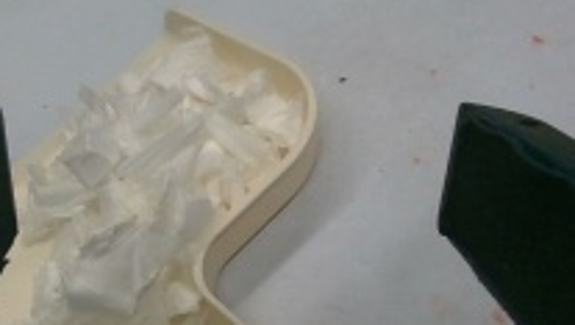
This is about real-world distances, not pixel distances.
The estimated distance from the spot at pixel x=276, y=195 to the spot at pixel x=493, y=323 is 7 cm.
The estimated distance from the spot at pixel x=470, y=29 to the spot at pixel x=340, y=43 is 4 cm.
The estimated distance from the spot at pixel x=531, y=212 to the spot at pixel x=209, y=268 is 10 cm.
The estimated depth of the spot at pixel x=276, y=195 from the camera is 18 cm.
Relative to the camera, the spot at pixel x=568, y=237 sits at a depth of 8 cm.
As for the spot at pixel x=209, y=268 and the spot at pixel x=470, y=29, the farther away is the spot at pixel x=470, y=29.
